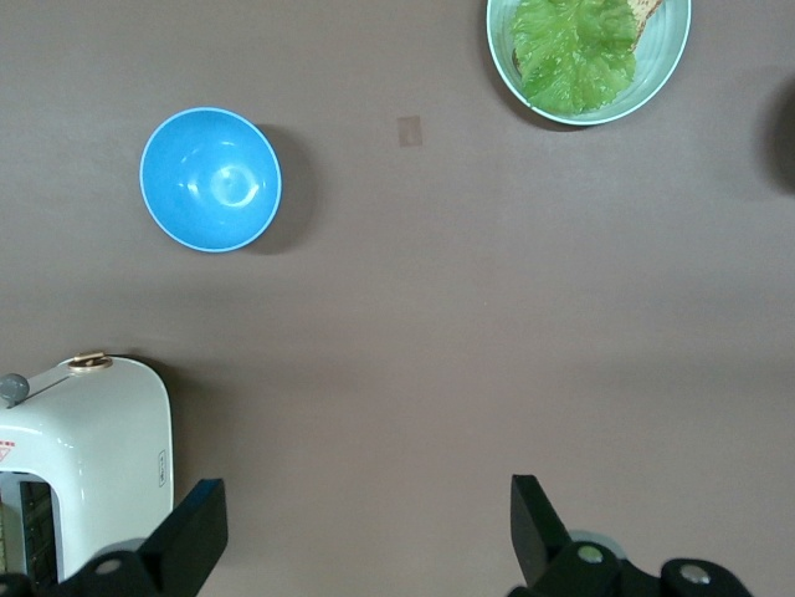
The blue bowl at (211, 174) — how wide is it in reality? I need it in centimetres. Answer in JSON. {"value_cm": 13.4}
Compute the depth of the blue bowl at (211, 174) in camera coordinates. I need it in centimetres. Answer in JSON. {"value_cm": 49.5}
